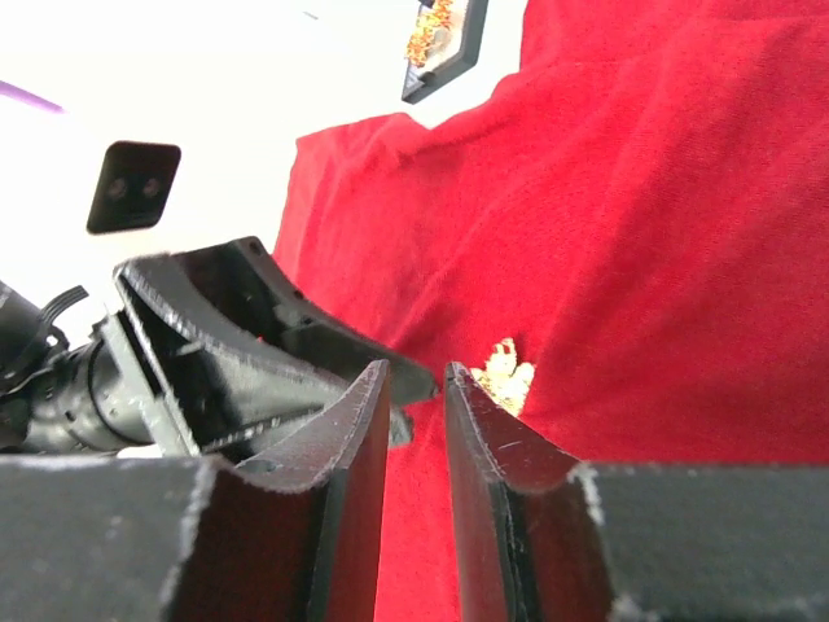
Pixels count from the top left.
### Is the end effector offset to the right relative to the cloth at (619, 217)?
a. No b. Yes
a. No

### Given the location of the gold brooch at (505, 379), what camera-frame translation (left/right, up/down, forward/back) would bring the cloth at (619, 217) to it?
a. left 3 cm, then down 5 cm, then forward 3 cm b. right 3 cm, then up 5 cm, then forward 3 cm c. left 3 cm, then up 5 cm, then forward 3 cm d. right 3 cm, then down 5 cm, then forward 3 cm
a. left 3 cm, then down 5 cm, then forward 3 cm

